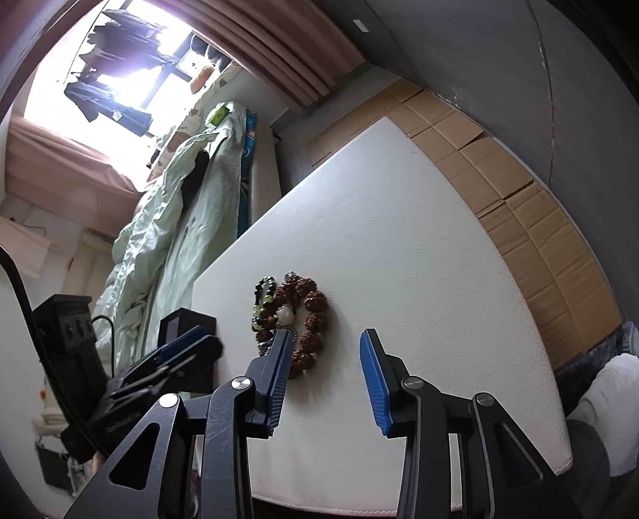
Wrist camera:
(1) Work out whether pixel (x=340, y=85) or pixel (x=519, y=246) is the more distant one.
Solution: pixel (x=340, y=85)
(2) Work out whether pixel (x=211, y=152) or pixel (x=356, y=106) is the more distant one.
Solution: pixel (x=356, y=106)
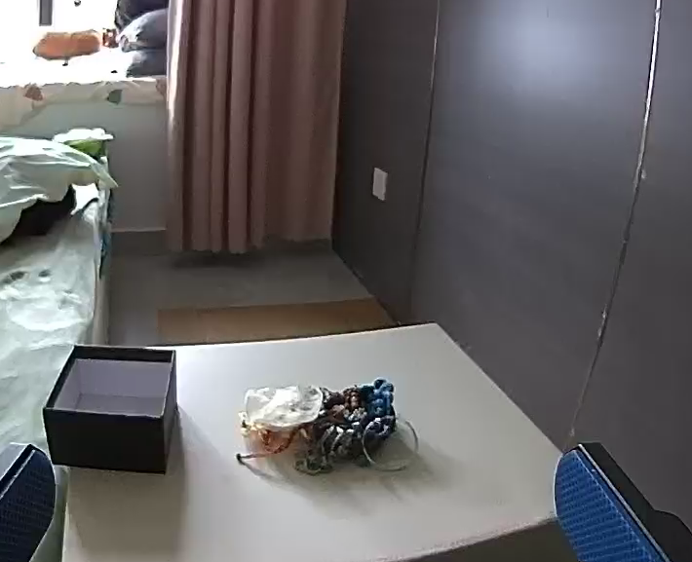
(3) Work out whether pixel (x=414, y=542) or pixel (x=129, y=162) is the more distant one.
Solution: pixel (x=129, y=162)
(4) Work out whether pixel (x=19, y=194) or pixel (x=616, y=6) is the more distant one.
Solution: pixel (x=19, y=194)
